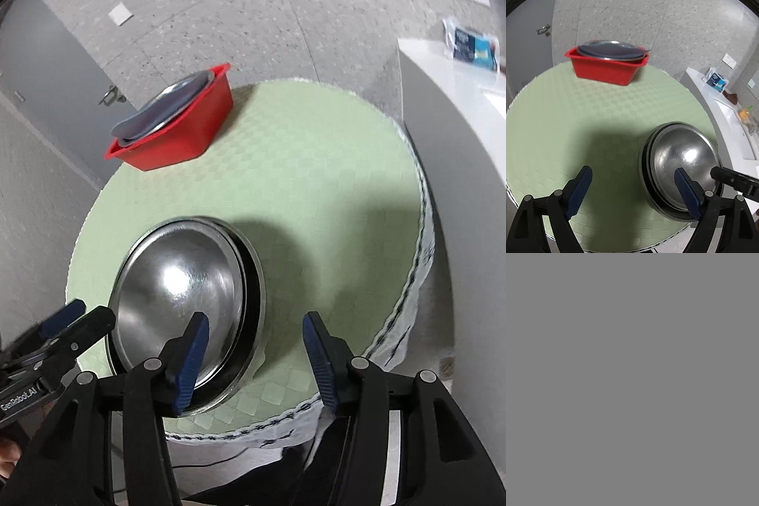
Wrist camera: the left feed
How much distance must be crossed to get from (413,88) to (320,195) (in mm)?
702

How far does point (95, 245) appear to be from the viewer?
1.183 ft

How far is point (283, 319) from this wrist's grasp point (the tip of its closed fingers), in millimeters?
53

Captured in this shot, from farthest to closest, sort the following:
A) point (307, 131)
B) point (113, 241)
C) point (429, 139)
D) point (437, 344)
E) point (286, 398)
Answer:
point (437, 344), point (429, 139), point (113, 241), point (307, 131), point (286, 398)

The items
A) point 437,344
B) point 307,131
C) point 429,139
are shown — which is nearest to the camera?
point 307,131

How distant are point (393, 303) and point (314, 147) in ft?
0.611

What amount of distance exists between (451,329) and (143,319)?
113.2cm

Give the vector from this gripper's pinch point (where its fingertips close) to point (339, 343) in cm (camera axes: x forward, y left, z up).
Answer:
(-4.0, -3.3, 0.1)

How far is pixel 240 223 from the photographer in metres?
0.237

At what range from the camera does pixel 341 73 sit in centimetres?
64.4

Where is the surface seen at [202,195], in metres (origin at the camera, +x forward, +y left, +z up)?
(0.285, 0.063, 0.070)

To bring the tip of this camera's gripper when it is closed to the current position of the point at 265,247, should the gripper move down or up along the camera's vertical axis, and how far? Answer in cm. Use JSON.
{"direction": "up", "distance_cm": 4.3}

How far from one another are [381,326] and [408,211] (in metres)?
0.099

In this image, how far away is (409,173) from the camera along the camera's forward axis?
0.603ft

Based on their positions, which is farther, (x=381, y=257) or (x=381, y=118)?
(x=381, y=118)

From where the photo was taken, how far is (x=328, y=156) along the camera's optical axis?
0.231 metres

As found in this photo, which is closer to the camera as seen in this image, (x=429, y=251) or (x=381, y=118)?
(x=429, y=251)

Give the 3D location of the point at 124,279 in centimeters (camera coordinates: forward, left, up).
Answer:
(17.4, 10.3, -2.1)

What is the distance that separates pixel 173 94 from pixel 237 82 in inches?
27.00

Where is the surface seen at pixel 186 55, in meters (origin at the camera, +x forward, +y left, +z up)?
(0.659, 0.253, 0.750)

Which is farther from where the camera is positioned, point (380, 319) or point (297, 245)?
point (297, 245)

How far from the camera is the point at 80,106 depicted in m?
0.958

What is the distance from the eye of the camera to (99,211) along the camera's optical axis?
1.357 feet

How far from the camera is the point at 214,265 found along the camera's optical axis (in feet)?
0.496

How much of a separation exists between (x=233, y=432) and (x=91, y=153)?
74.26 inches

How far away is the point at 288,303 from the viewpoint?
0.592 feet

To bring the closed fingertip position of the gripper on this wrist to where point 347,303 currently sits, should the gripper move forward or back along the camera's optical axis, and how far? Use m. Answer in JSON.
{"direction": "forward", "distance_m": 0.033}
